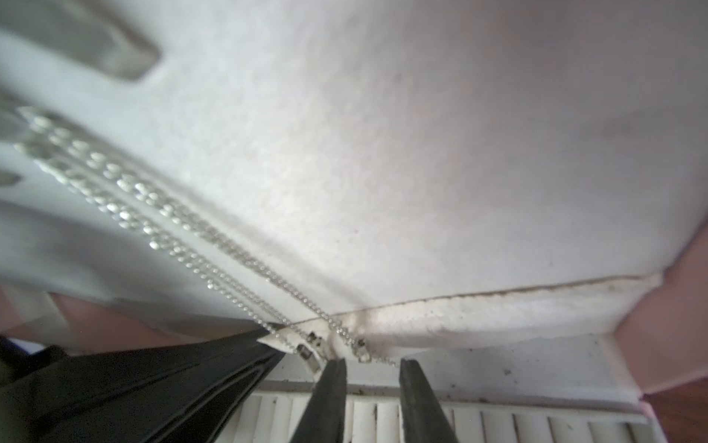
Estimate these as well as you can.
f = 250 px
(1) Camera-to-surface at (243, 377) range?
Solution: It's roughly 0.14 m from the lens.
(2) Estimate how far from the lens the surface at (324, 248) is.
Solution: Maybe 0.07 m.
(3) How much distance lies between the surface at (334, 230) and the surface at (243, 377), point to point?
Solution: They're about 0.12 m apart.
